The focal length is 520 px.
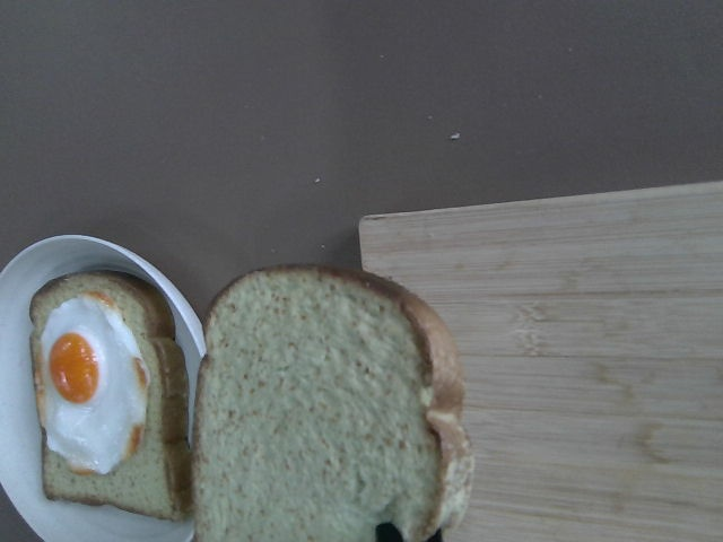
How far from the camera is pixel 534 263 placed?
8.30 inches

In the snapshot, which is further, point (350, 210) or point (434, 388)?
point (350, 210)

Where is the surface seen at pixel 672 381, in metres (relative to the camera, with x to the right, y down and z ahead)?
(0.116, 0.042, 0.195)

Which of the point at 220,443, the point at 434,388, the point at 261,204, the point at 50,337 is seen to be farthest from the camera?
the point at 50,337

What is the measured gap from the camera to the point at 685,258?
0.19 metres

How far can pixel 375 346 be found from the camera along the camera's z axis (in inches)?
5.00

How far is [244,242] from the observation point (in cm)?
28.7

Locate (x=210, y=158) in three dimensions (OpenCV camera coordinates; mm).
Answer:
(-85, -62, 291)

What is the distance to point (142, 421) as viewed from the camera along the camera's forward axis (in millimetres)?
292

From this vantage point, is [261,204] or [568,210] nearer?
[568,210]

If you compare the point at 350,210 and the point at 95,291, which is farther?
the point at 95,291

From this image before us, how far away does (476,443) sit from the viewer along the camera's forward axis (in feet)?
0.73

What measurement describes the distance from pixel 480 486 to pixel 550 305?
0.08 m

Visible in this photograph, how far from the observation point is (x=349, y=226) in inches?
10.30

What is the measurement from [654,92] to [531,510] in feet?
0.58

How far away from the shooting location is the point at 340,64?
257 mm

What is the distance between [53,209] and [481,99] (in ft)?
0.92

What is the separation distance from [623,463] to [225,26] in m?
0.28

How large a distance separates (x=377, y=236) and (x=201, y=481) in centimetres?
12.6

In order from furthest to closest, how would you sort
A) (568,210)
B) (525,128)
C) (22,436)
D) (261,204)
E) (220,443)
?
(22,436) > (261,204) > (525,128) > (568,210) > (220,443)

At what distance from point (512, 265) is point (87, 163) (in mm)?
268

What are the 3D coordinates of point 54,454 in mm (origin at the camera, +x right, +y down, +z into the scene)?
(-191, 115, 323)

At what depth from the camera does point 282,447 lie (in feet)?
0.45
